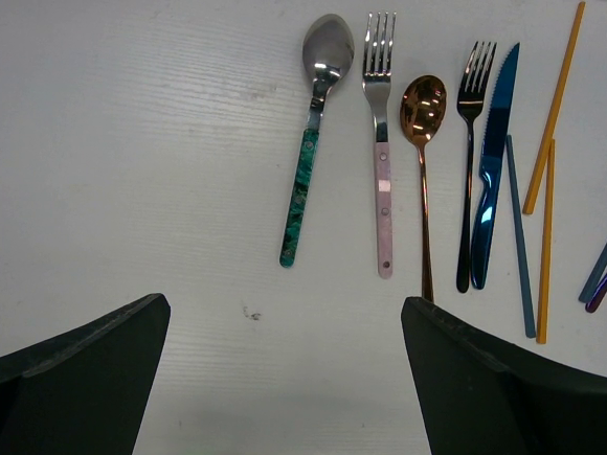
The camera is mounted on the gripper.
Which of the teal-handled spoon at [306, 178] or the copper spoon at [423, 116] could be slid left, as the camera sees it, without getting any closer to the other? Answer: the teal-handled spoon
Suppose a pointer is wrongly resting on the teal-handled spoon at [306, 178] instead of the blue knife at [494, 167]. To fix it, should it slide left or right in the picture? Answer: right
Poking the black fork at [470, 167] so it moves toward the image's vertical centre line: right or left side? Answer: right
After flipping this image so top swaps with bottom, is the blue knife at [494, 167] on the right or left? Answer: right
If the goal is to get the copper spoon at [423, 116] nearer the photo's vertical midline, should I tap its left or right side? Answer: right
